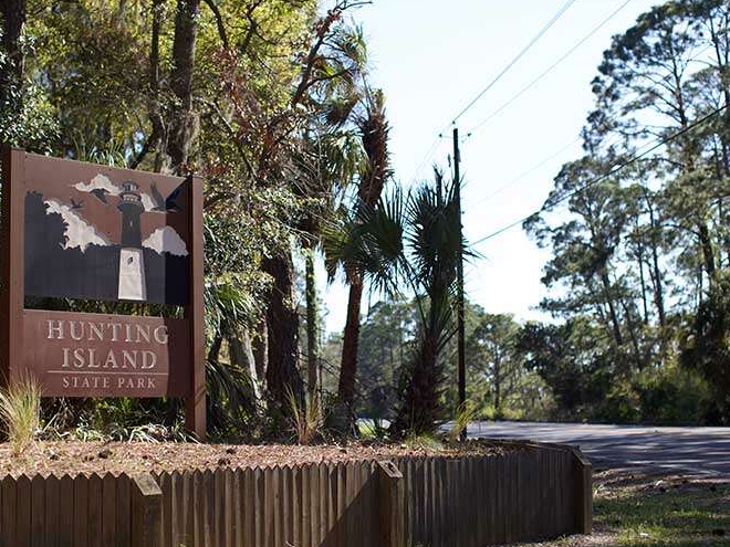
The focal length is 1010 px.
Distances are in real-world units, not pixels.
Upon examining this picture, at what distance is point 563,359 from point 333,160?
127ft

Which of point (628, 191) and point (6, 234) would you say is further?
point (628, 191)

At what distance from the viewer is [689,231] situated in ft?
151

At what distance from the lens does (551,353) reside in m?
58.3

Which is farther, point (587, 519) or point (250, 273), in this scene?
point (250, 273)

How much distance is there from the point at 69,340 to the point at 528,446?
212 inches

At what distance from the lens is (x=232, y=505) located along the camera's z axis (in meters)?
8.35

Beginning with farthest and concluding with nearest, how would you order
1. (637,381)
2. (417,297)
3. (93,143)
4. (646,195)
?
(646,195) > (637,381) > (93,143) > (417,297)

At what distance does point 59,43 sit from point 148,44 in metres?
1.96

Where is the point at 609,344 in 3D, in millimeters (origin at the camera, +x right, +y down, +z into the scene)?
(13747, 3971, 56810)

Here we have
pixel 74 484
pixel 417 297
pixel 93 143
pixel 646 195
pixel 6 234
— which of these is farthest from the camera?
pixel 646 195

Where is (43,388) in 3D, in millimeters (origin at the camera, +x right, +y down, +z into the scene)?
(-3446, 1233, 10853)

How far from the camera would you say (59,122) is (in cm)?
1728

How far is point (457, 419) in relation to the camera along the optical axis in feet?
41.4

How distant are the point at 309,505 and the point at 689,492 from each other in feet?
23.7

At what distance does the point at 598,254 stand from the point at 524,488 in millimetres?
45981

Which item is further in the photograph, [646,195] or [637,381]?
[646,195]

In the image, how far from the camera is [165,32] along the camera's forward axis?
79.1 feet

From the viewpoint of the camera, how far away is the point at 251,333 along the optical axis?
1887 centimetres

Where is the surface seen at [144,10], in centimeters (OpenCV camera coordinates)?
(-472, -563, 2156)

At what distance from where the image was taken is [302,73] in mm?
24901

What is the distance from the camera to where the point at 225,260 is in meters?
16.0

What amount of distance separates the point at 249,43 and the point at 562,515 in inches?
634
